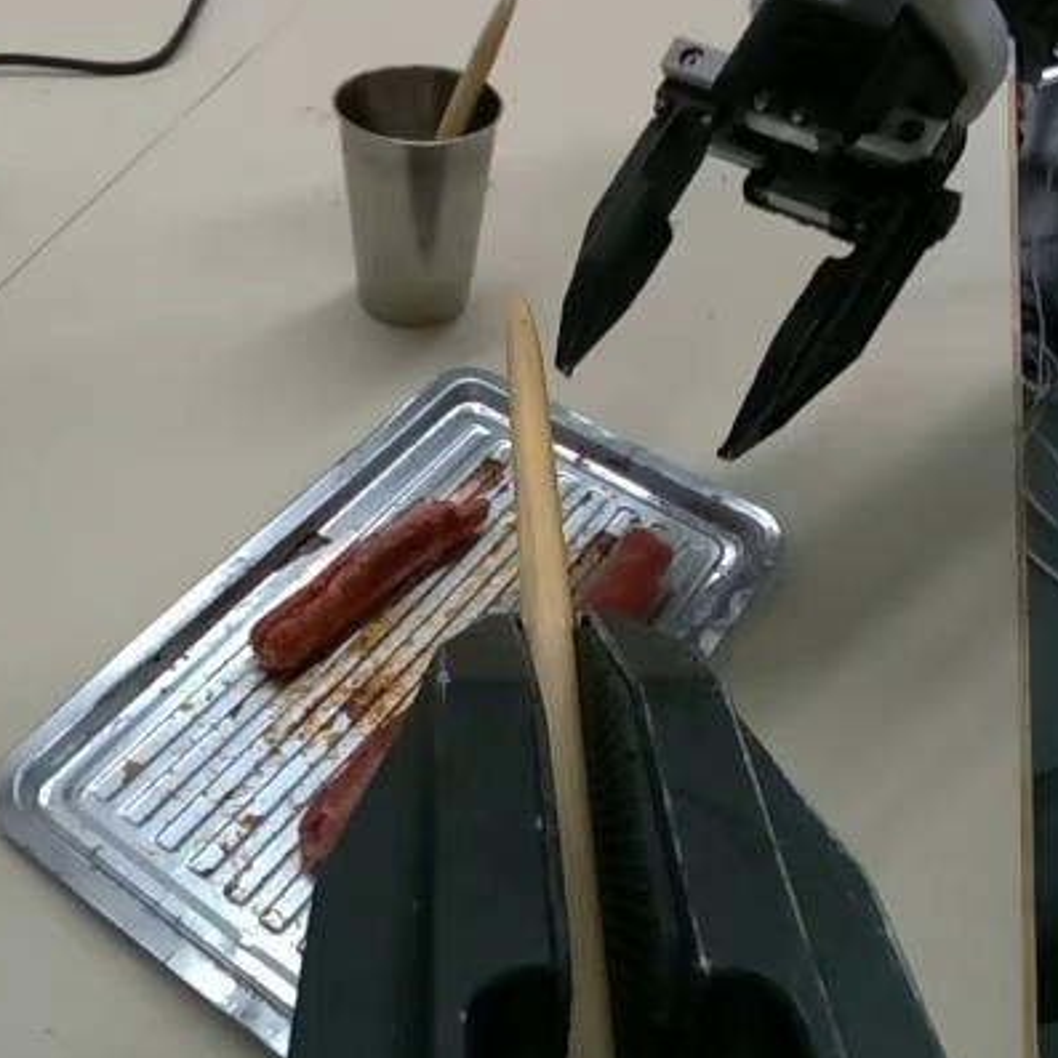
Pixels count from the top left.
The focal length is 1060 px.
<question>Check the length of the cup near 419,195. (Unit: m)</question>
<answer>0.101 m</answer>
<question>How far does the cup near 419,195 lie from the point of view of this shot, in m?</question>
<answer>0.390 m</answer>
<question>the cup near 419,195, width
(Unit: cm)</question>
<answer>5.3 cm</answer>
